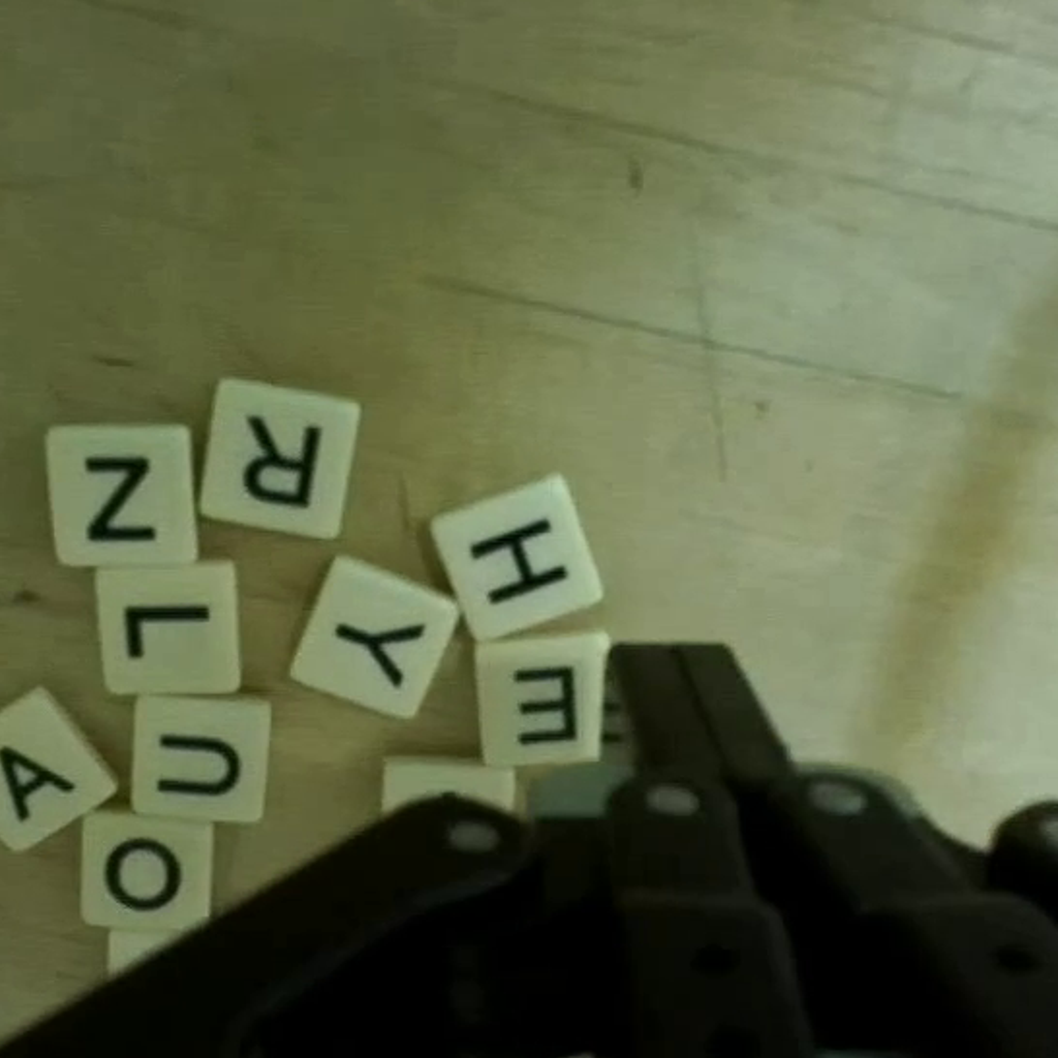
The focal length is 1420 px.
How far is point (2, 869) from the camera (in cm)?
21.0
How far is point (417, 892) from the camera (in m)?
0.112
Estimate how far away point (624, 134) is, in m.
0.176
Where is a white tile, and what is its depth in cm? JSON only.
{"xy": [287, 433], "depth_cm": 18.4}
